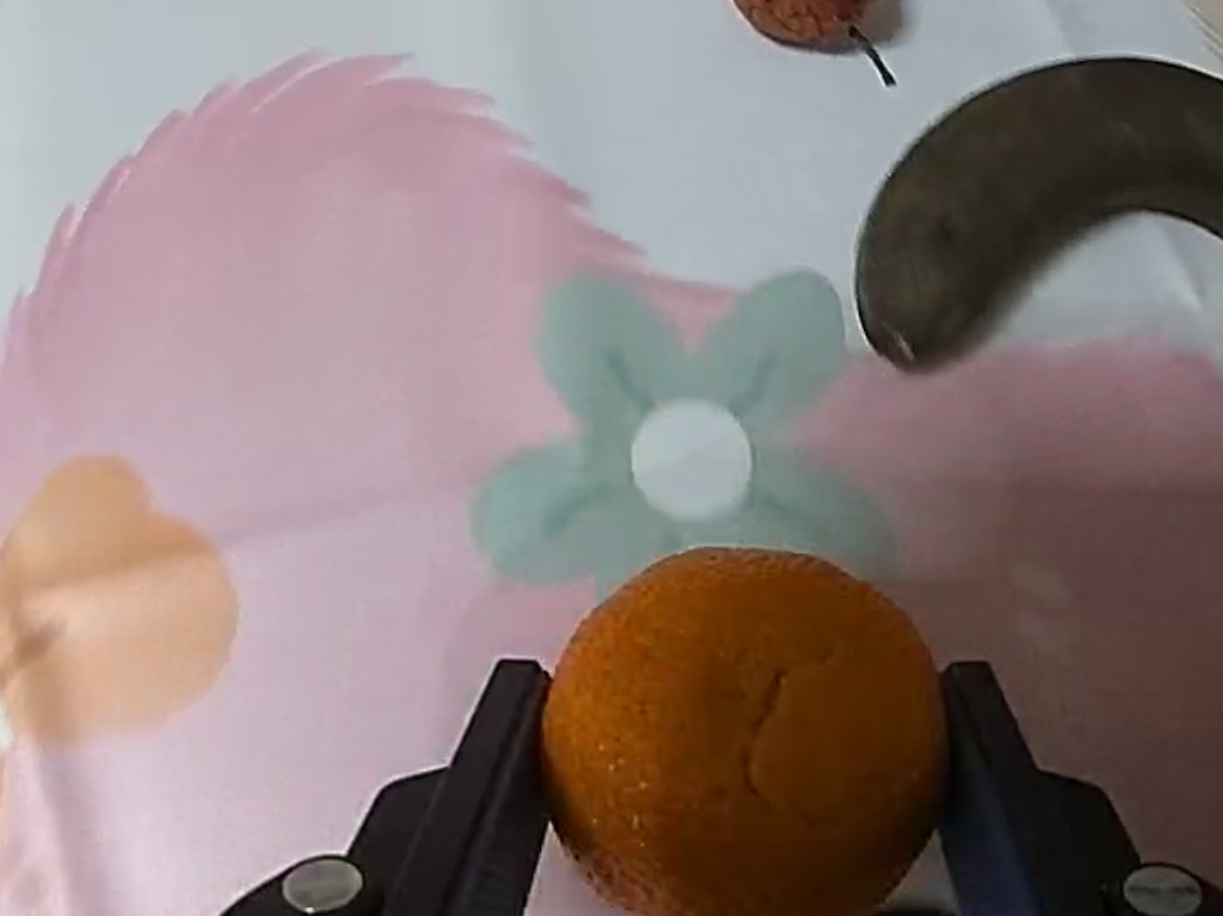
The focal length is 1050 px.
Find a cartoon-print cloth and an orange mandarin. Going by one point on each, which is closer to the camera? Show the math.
Cartoon-print cloth: at (324, 229), depth ≈ 18.4 cm
Orange mandarin: at (741, 739), depth ≈ 9.5 cm
Depths: 9.5 < 18.4
Closer to the camera: orange mandarin
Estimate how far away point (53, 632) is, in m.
0.154
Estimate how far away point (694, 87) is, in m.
0.206
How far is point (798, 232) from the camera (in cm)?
19.9
